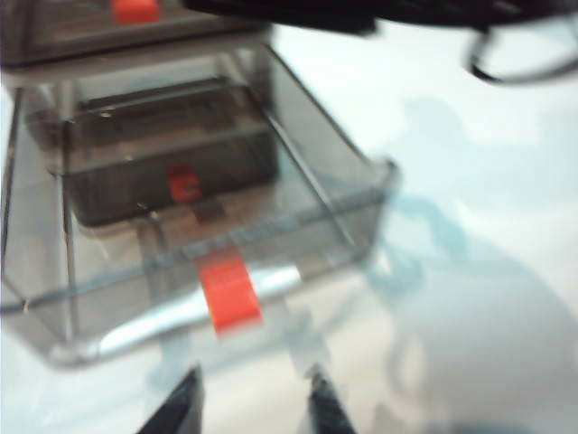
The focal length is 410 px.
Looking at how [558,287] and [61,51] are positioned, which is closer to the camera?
[61,51]

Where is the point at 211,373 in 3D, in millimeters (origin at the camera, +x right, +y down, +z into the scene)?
(-40, 74, 195)

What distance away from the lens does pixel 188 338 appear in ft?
0.685

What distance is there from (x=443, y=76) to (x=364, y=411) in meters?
0.338

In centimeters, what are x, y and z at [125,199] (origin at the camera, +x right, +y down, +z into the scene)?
(-10.0, -1.1, 24.1)

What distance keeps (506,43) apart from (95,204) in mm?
454

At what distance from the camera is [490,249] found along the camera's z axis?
0.801ft

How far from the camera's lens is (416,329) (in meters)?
0.208

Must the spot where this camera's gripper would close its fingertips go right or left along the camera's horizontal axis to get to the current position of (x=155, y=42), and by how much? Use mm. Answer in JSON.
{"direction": "left", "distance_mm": 55}

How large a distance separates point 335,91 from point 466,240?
0.666 feet

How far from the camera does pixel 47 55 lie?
177 millimetres

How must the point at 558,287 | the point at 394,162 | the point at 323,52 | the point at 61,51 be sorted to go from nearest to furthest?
the point at 61,51, the point at 558,287, the point at 394,162, the point at 323,52

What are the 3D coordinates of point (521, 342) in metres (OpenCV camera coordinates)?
(0.110, 0.061, 0.202)

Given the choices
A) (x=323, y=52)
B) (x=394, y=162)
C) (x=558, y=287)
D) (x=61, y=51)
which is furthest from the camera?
(x=323, y=52)

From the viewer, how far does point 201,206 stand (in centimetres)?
26.4

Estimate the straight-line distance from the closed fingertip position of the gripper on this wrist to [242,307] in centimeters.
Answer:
3.7

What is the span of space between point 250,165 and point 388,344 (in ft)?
0.427

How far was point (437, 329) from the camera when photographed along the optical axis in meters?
0.208

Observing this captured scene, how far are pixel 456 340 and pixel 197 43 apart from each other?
18.9cm

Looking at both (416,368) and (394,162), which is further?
(394,162)

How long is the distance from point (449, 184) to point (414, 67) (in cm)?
18.9

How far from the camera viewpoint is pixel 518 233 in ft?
0.829

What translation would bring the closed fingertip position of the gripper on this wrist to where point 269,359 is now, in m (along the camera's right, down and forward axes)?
(-0.004, 0.031, 0.105)

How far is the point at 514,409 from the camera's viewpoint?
17.9 centimetres

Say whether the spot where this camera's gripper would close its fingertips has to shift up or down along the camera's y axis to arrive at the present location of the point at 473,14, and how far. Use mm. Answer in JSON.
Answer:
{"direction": "up", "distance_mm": 105}

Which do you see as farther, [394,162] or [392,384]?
[394,162]

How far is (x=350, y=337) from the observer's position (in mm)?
206
